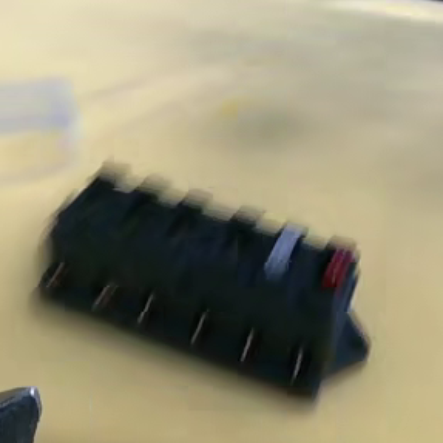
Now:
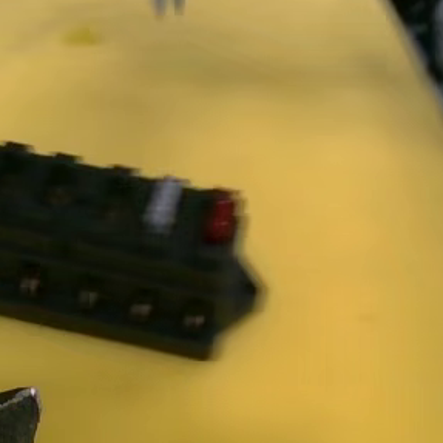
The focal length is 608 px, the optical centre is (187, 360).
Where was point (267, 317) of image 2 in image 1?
[370, 374]
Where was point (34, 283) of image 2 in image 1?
[151, 313]
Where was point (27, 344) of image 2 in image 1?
[134, 370]
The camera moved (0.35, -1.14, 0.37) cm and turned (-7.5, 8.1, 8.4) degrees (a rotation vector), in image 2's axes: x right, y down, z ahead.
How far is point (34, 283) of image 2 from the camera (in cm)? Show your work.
In image 1: (151, 313)
Lens distortion: small
With the camera's turn undone = (151, 313) rotated by (7.5, -8.1, -8.4) degrees = (49, 243)
Disparity in y = 243 - 283 = -40 px
Pixels from centre = 243 - 360 = -117 px
Depth = (focal length * move down - pixels from centre * move ahead) / disparity = (608 * (-1.14) - (-117) * 0.37) / (-40) = (-693.12 - (-43.29)) / (-40) = -649.83 / (-40) = 16.2 cm
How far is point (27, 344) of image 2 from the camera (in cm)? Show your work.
In image 1: (134, 370)
Lens distortion: small
With the camera's turn undone = (134, 370) rotated by (7.5, -8.1, -8.4) degrees = (42, 304)
Disparity in y = 304 - 344 = -40 px
Pixels from centre = 304 - 360 = -56 px
Depth = (focal length * move down - pixels from centre * move ahead) / disparity = (608 * (-1.14) - (-56) * 0.37) / (-40) = (-693.12 - (-20.72)) / (-40) = -672.4 / (-40) = 16.8 cm
